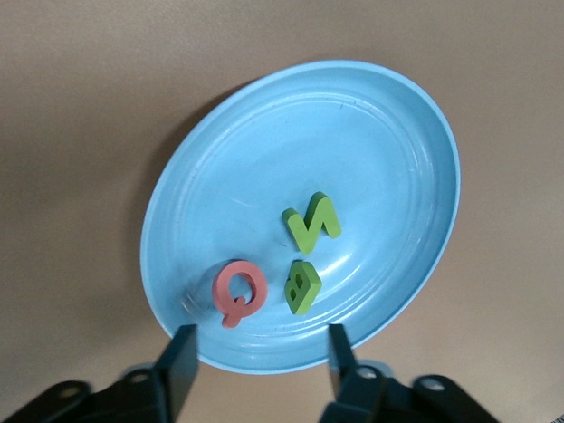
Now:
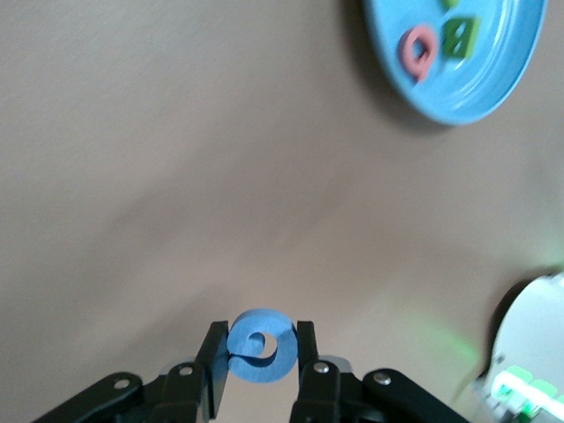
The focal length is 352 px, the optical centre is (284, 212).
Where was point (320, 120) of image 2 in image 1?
[74, 342]
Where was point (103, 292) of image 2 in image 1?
out of view
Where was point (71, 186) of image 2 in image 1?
out of view
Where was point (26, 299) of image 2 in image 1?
out of view
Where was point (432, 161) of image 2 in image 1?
[248, 378]
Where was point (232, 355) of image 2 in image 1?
moved
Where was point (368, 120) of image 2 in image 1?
[153, 343]
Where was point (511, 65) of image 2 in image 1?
[376, 310]
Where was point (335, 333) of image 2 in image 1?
out of view
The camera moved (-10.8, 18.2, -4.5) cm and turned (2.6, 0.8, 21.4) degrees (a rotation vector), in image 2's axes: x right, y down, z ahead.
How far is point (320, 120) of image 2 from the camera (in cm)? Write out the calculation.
In image 1: (74, 342)
Lens distortion: small
With the camera's turn undone = (74, 342) rotated by (-2.6, -0.8, -21.4) degrees = (130, 432)
Shift in y = 432 − 120 = 312 px
Pixels from centre = 432 − 212 = 220 px
Depth = (focal length × move down − pixels from centre × move ahead) ÷ shift = (352 × 18.2 − 220 × (-4.5)) ÷ 312 = (6406.4 − (-990)) ÷ 312 = 7396.4 ÷ 312 = 23.7 cm
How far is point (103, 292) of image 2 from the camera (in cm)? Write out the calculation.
In image 1: out of view, so can't triangulate
Depth ≈ 18.8 cm
